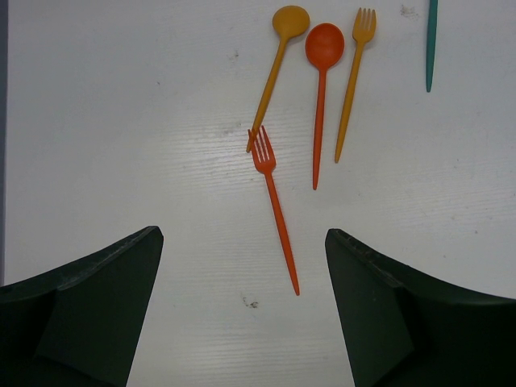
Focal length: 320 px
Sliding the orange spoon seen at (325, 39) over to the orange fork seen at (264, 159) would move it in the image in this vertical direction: down.
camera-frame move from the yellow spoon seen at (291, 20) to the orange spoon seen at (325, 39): 3 cm right, 3 cm down and 1 cm back
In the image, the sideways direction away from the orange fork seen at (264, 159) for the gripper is left.
